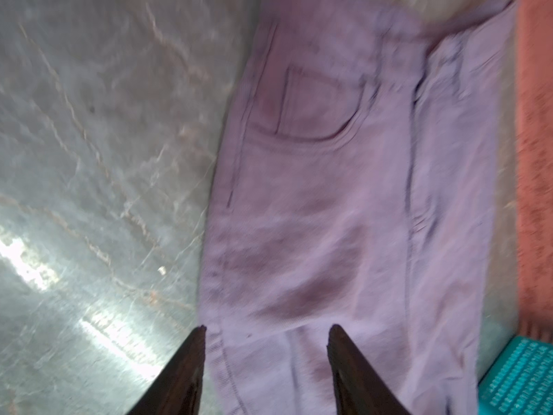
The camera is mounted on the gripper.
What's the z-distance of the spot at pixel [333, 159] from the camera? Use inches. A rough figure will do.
8 inches
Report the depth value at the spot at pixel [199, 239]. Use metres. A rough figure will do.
0.16 metres
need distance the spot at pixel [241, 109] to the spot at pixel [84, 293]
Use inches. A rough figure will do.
6 inches
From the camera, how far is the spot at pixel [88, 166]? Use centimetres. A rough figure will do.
13 centimetres
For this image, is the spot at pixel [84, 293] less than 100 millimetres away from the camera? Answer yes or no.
no
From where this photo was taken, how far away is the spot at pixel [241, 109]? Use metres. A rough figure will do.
0.16 metres
